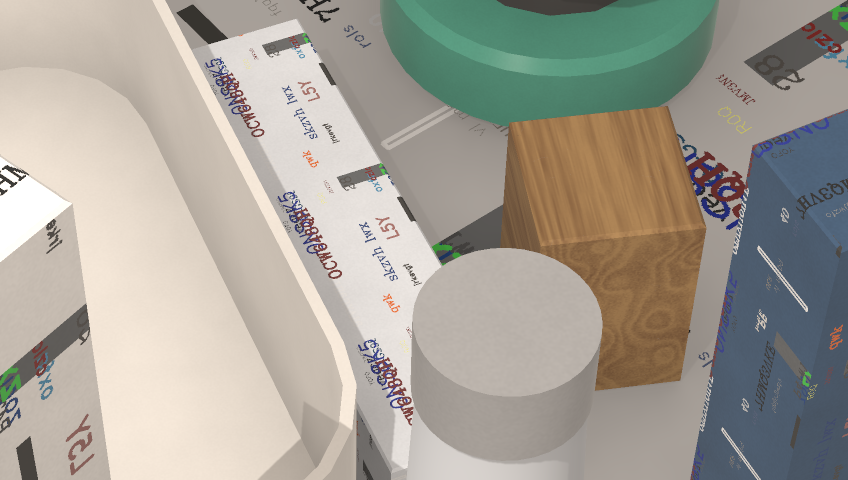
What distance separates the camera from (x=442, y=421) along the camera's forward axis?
0.373m

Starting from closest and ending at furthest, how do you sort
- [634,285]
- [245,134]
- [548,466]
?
1. [548,466]
2. [634,285]
3. [245,134]

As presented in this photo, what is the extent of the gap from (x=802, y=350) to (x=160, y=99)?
0.896ft

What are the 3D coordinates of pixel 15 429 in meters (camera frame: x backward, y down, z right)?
(-0.383, 0.031, -0.066)

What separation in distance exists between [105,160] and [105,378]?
92mm

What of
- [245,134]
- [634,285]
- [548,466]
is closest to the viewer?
[548,466]

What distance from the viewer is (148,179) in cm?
78.9

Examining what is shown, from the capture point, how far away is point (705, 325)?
757 millimetres

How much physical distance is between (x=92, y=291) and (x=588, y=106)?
0.178 meters

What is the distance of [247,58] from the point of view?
77.6 centimetres

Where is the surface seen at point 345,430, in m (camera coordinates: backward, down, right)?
(-0.629, 0.051, -0.021)

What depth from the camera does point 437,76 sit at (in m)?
0.807

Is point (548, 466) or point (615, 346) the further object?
point (615, 346)

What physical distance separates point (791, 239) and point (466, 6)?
10.33 inches

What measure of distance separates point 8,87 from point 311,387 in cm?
19.5

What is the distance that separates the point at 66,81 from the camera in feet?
2.683

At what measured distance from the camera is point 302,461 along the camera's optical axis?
71.6cm

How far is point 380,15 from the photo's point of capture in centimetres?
84.7

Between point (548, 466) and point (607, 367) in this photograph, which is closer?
point (548, 466)

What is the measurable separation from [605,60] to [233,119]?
0.416 ft

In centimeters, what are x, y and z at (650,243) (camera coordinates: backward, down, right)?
(-68.7, 0.1, 6.6)

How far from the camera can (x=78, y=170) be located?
2.595ft

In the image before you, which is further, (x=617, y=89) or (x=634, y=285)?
(x=617, y=89)
